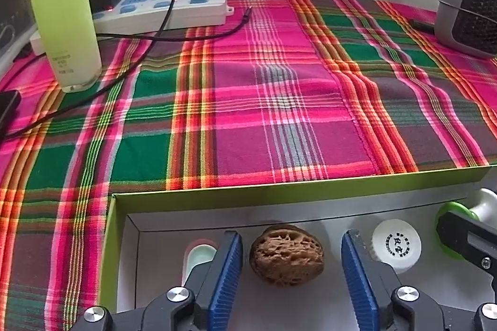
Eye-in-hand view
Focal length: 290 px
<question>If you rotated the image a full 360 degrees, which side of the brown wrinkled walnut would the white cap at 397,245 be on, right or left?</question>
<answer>Right.</answer>
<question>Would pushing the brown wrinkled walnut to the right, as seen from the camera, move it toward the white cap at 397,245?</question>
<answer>Yes.</answer>
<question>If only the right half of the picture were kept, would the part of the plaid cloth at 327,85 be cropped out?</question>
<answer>No.</answer>
